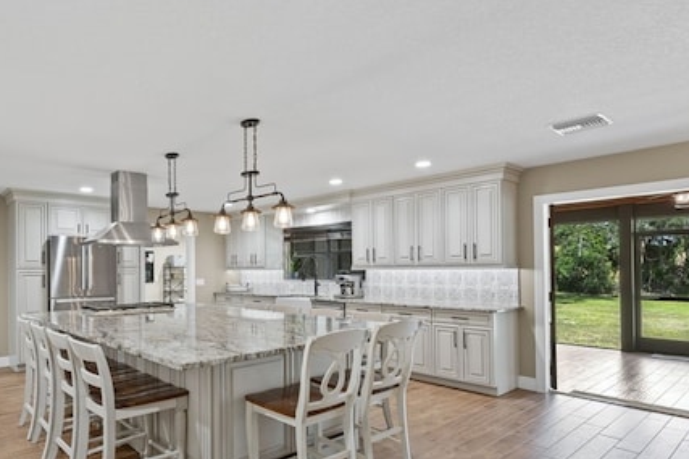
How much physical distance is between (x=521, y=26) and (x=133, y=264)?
240 inches

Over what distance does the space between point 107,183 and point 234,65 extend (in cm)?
387

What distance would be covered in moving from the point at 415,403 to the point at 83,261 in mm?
4725

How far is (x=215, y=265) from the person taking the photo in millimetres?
8472

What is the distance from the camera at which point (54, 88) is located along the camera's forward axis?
8.86ft

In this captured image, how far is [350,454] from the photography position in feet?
8.20

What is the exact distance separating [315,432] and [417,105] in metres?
2.34

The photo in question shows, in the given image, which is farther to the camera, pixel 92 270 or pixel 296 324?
pixel 92 270

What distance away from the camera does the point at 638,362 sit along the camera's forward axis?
698 cm

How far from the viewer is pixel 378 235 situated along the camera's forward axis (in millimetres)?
6430

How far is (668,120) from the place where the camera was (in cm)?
397

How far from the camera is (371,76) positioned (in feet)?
9.32

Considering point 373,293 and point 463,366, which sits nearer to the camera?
point 463,366

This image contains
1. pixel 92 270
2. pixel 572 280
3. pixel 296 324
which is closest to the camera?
pixel 296 324

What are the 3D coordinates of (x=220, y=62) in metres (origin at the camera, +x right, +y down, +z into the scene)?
(-0.67, -0.88, 2.51)

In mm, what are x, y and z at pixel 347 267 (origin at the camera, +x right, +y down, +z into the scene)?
(13, 568, 6939)

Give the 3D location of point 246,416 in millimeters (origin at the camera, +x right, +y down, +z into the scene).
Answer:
(-576, 1086, 2626)

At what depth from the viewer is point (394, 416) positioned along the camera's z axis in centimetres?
431

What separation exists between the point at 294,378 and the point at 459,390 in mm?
2822

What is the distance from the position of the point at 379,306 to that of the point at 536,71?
11.5 feet

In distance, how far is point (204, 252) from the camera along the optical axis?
8.31 m

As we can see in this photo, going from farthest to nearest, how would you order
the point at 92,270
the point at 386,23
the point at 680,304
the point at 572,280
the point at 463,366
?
the point at 572,280
the point at 680,304
the point at 92,270
the point at 463,366
the point at 386,23

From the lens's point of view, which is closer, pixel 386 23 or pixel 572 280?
pixel 386 23
